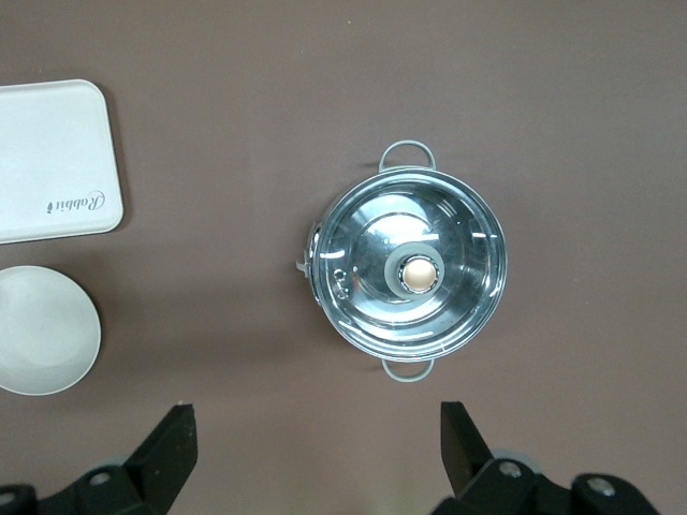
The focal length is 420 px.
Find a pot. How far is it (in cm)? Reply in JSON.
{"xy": [408, 268], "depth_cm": 46.4}
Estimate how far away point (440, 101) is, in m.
0.62
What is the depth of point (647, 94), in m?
0.63
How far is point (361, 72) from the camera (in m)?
0.61
